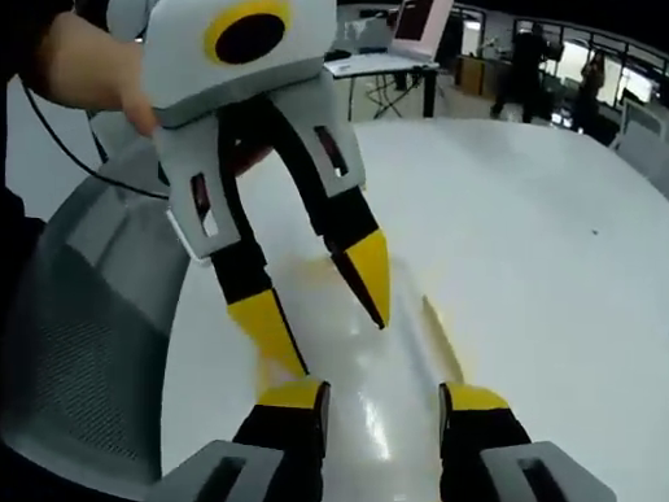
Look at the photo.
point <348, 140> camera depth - 12.1 centimeters
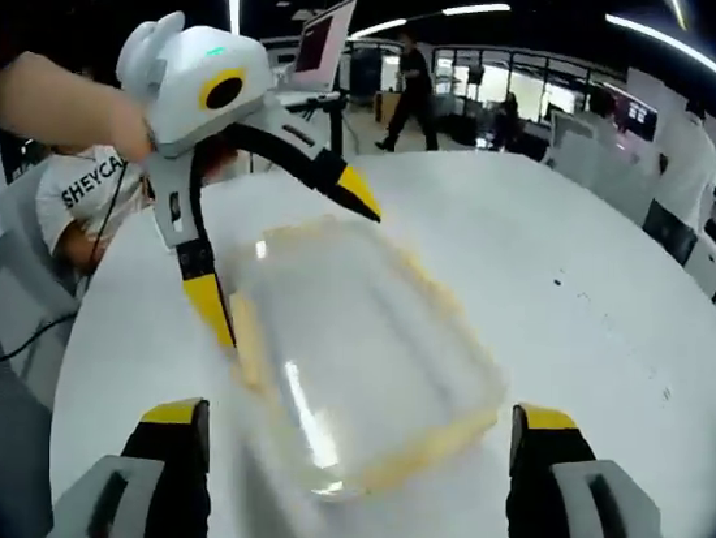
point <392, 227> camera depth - 35.0 centimeters
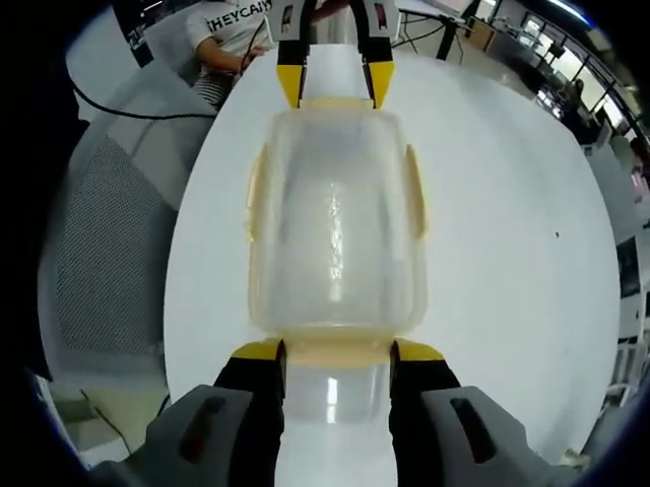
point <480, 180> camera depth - 23.5 centimeters
